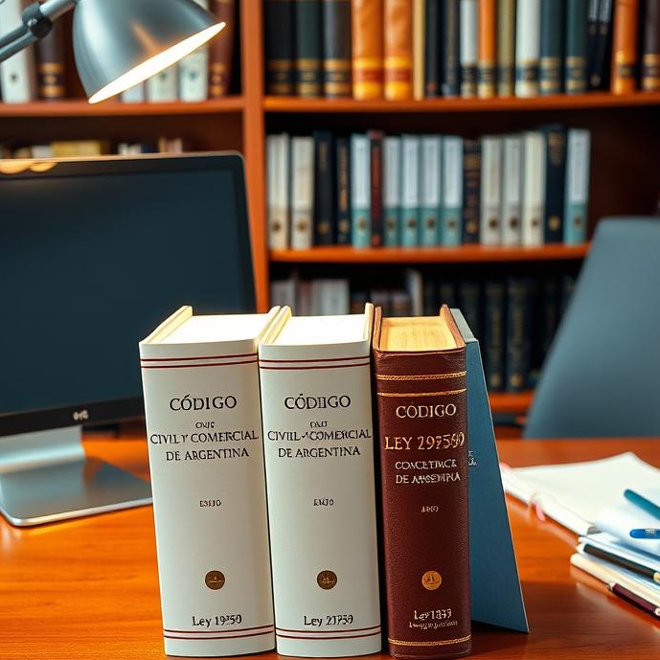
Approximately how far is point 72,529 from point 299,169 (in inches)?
55.9

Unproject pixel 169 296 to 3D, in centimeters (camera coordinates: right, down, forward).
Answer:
(-21, -4, 137)

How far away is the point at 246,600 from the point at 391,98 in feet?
5.72

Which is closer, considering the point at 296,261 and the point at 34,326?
the point at 34,326

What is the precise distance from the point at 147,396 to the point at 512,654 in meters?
0.38

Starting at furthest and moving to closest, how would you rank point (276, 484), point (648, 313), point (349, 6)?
point (349, 6) → point (648, 313) → point (276, 484)

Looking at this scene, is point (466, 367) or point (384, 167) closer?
point (466, 367)

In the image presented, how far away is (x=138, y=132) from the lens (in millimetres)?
2698

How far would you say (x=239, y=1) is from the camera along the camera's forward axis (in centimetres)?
246

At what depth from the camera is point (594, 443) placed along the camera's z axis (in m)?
1.52

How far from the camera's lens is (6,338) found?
1.28 meters

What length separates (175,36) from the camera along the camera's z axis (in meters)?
1.02

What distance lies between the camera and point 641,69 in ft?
8.27

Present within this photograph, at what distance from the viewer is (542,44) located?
2.46m

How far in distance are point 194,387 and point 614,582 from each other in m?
0.47

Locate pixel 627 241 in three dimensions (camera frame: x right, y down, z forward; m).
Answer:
(0.54, -0.16, 1.89)

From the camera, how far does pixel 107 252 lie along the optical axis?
1.34 m

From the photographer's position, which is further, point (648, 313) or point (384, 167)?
point (384, 167)

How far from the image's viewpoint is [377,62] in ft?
8.00

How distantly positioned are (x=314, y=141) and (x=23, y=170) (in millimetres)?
1271

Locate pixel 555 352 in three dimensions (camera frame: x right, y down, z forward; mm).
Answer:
(418, 43, 1932)

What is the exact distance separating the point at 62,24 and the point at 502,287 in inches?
49.6

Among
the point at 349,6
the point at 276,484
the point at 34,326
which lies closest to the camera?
the point at 276,484
